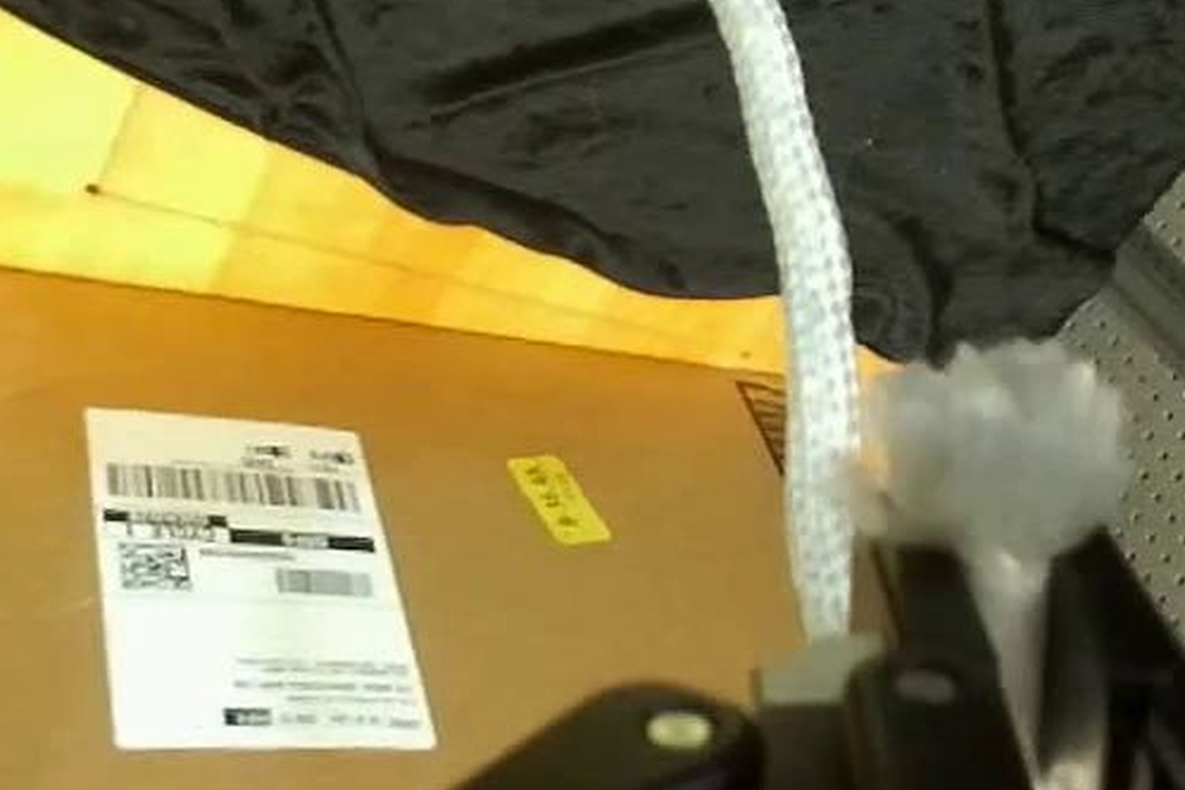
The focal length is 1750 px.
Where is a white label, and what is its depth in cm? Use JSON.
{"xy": [262, 653], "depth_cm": 56.8}
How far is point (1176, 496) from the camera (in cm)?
144.5
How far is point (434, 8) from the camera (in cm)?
64.8
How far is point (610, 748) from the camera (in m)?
0.117
